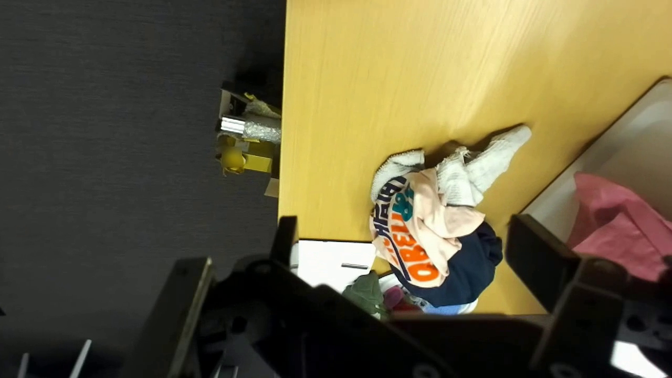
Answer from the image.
Input: Which is the more faraway one, the spot at [76, 57] or the spot at [153, 187]? Return JSON.
Output: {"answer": "spot at [153, 187]"}
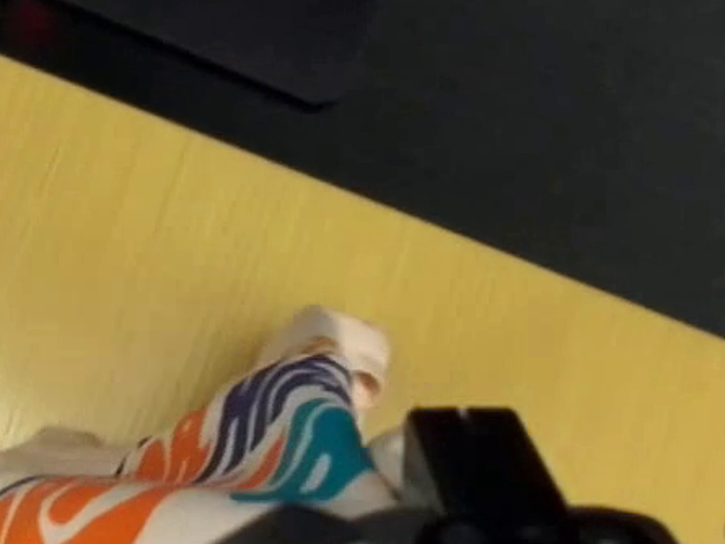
Input: Which is the more faraway one, the spot at [344, 259] or the spot at [559, 7]? Return JSON.
Output: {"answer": "spot at [559, 7]"}
